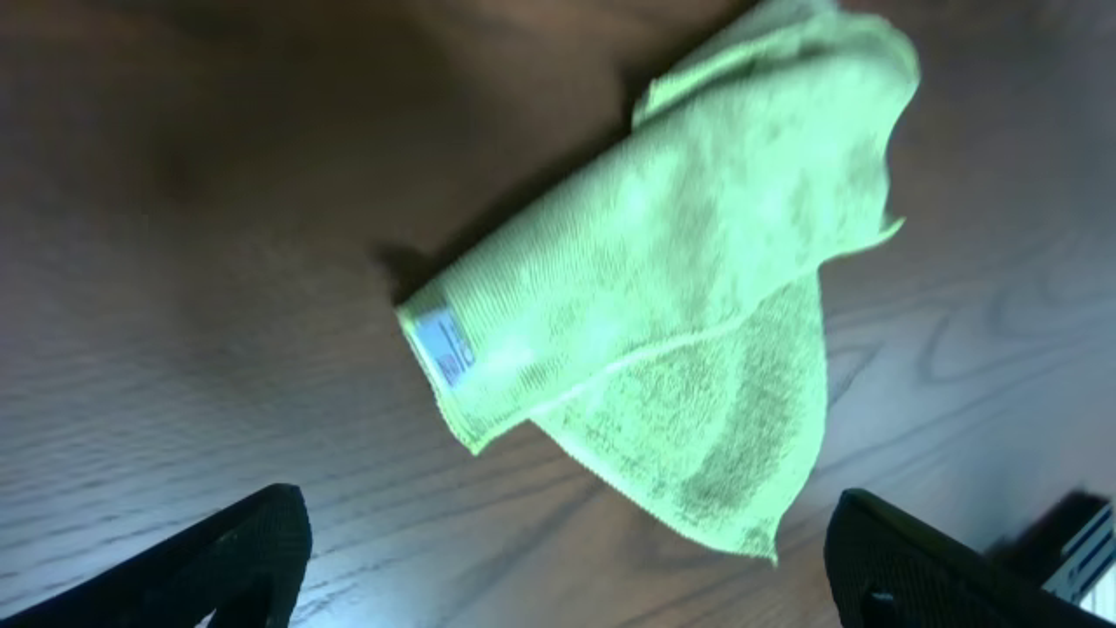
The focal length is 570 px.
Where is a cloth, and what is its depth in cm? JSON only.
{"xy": [618, 325], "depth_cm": 22.7}
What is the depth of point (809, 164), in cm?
28.0
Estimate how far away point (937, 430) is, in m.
0.373
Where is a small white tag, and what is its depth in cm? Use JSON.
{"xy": [440, 337], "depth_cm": 18.8}
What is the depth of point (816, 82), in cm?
26.7
